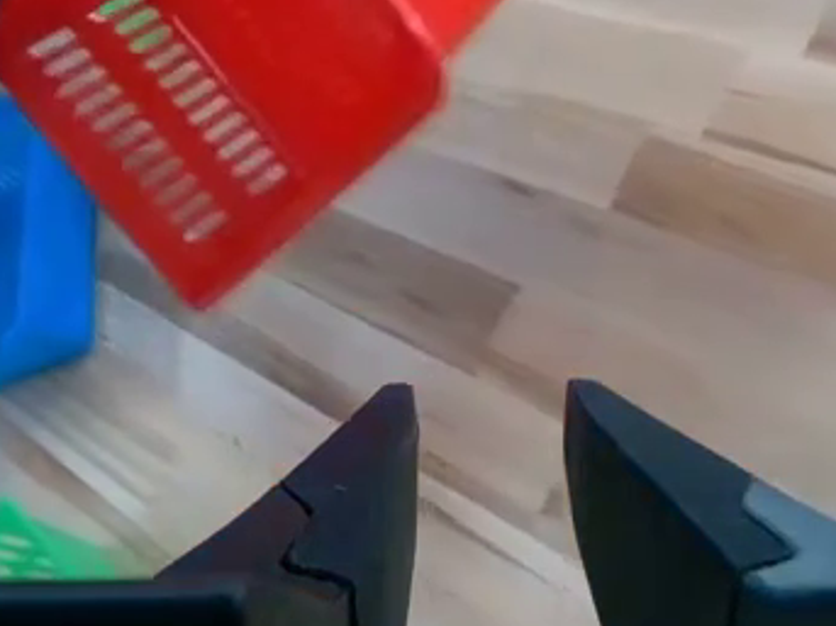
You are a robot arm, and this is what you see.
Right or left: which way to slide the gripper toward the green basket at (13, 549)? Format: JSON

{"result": "left"}

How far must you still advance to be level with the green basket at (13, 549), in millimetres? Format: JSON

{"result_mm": 179}

